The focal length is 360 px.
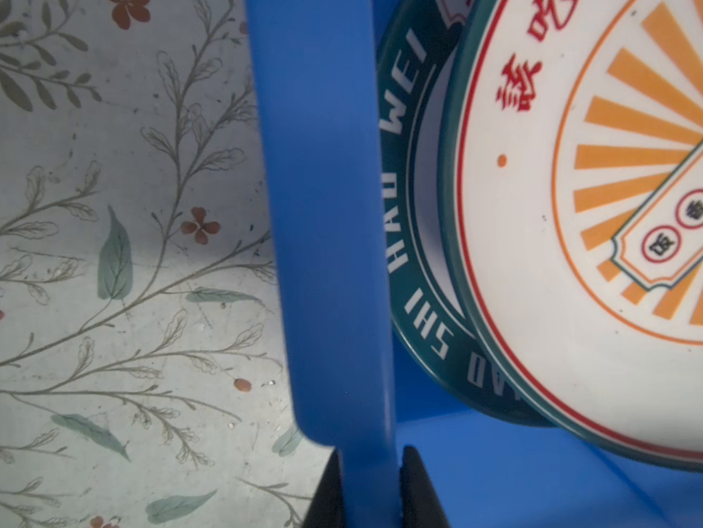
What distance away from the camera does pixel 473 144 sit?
0.355 feet

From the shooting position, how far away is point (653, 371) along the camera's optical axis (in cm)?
13.1

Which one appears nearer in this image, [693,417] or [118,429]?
[693,417]

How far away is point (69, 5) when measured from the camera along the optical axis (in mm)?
135

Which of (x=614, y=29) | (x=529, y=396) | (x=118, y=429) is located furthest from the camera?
(x=118, y=429)

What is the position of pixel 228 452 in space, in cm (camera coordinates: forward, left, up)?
(17.4, 5.8, -8.3)

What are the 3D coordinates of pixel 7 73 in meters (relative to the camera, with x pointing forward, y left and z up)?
(0.137, 0.124, 0.064)

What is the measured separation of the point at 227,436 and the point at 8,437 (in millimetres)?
88

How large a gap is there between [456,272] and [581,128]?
0.195ft

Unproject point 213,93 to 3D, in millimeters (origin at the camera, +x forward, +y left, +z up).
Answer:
(146, 54, 63)

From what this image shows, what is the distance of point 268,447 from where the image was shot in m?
0.176

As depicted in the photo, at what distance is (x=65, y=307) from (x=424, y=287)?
0.481 ft

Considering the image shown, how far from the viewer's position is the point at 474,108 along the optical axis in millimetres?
105

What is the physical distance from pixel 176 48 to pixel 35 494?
0.188m

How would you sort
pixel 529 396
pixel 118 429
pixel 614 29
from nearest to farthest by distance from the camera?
pixel 614 29 → pixel 529 396 → pixel 118 429

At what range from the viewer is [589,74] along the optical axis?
106 mm

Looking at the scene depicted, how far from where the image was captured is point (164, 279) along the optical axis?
0.513ft

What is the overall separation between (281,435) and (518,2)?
0.183 m

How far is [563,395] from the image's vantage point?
0.416 feet

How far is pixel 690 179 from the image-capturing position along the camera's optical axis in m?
0.115

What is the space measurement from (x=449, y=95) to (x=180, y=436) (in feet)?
0.571

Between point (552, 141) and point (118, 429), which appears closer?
point (552, 141)
